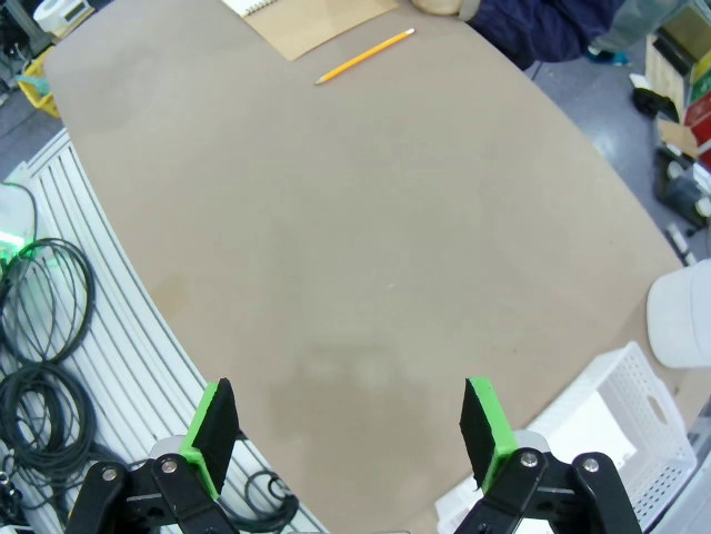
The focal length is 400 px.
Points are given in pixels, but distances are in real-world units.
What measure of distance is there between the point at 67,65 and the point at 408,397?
76.9cm

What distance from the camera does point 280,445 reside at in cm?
40.9

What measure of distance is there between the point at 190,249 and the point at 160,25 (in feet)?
1.366

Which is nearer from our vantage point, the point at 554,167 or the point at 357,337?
the point at 357,337

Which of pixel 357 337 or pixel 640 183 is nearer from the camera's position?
pixel 357 337

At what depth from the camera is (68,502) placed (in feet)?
1.603

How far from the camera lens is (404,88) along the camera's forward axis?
1.641ft

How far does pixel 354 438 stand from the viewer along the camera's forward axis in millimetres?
413

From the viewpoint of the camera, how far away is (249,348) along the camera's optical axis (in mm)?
430

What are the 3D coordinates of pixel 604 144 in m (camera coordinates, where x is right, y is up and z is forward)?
(1.086, 0.583, 1.473)

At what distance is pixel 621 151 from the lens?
1471 millimetres

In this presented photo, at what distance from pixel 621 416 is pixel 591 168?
13.26 inches

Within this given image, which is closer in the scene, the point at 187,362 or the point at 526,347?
the point at 526,347

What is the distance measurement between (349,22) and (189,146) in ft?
0.977

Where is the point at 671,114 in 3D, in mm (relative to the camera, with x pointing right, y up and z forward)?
(1578, 818, 1462)

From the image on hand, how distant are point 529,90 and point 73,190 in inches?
31.21

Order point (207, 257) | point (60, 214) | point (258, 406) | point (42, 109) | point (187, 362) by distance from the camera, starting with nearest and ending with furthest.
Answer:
point (258, 406), point (207, 257), point (187, 362), point (60, 214), point (42, 109)

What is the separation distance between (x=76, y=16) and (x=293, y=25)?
1.575 m

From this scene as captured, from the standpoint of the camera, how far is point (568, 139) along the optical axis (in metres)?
0.494

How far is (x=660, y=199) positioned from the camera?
1437mm

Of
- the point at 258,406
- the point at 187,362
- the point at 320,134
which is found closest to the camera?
the point at 258,406

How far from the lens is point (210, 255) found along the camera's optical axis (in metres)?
0.450

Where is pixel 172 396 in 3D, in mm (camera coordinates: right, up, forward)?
(-272, -176, 540)
